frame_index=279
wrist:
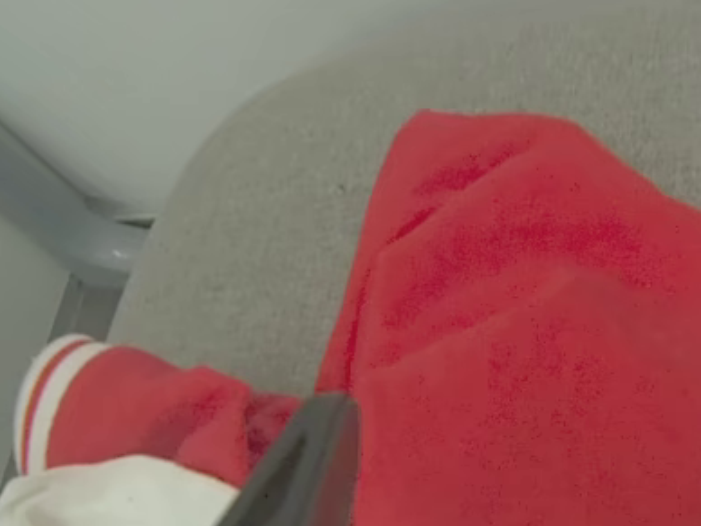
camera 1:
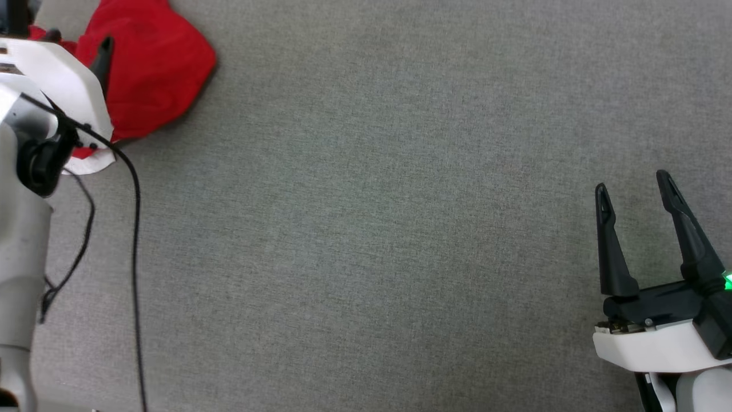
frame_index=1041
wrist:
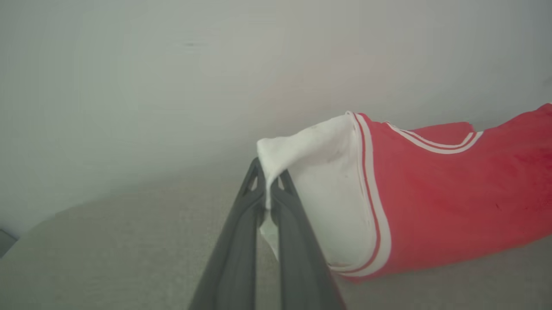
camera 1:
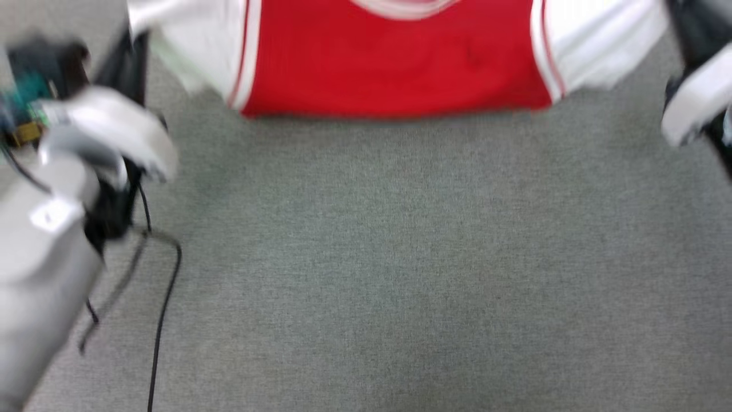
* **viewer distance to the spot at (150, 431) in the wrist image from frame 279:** 0.19m
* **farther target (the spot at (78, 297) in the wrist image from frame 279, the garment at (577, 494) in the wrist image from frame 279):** the spot at (78, 297) in the wrist image from frame 279
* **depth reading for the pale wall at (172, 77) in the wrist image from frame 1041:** 0.35m
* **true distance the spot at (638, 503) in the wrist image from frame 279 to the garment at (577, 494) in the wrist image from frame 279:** 0.01m
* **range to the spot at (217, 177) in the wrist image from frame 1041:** 0.48m
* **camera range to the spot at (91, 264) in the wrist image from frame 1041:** 0.23m
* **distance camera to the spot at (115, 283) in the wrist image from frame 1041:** 0.21m
